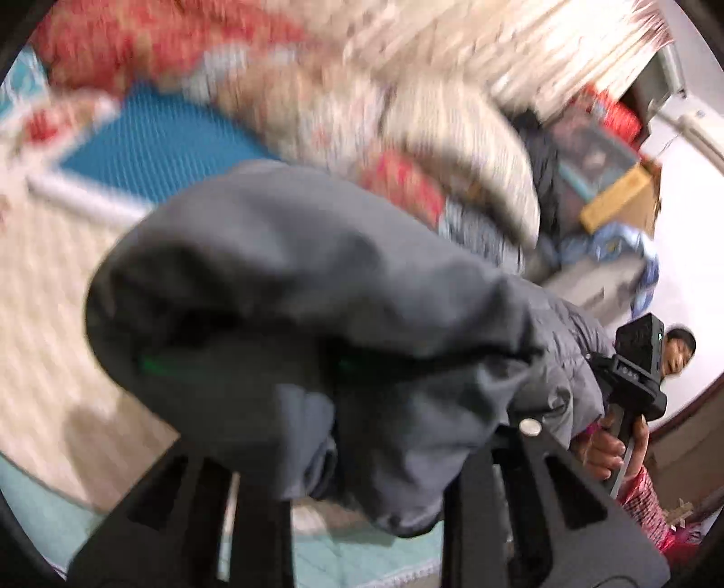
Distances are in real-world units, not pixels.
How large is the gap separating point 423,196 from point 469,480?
2.183ft

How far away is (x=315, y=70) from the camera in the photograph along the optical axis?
2.029 ft

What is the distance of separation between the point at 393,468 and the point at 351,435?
0.014 metres

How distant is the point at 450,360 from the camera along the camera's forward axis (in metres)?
0.061

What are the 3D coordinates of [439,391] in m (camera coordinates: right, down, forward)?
(0.017, 0.024, 0.059)

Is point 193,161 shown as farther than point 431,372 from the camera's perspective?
Yes

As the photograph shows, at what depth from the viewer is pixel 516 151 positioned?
72.5 centimetres

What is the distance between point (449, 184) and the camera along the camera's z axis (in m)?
0.707

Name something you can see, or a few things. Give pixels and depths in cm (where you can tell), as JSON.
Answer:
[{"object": "blue mat", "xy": [150, 149], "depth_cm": 29.7}, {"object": "yellow cardboard box", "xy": [620, 203]}]

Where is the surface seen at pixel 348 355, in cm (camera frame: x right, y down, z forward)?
(-0.4, 1.7, 6.8)

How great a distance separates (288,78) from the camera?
44.5 centimetres

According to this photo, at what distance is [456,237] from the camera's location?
2.464ft

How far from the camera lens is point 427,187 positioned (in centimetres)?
66.9

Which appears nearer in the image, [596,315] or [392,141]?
[392,141]

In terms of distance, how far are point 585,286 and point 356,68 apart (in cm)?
116.2

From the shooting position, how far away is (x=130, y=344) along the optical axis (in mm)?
54

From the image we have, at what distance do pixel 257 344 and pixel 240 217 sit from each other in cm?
2.9

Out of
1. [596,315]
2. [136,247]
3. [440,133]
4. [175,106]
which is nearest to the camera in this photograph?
[136,247]
